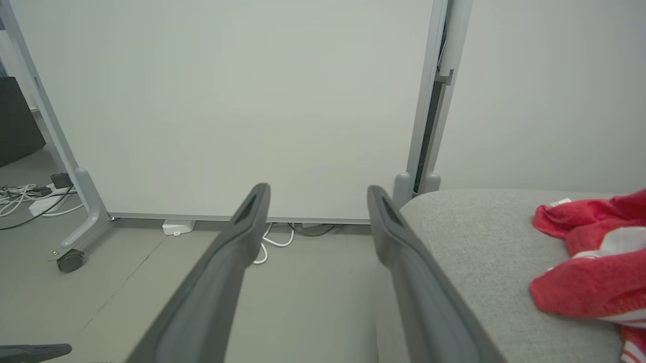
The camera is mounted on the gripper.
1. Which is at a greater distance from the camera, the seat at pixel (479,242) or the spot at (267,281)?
The spot at (267,281)
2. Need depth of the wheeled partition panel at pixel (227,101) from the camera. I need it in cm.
60.8 centimeters
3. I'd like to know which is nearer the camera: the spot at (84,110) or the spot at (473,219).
The spot at (473,219)
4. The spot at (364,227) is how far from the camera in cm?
84.9 centimeters
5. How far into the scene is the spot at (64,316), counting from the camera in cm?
55.9 centimeters
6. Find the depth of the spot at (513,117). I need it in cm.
58.6 centimeters
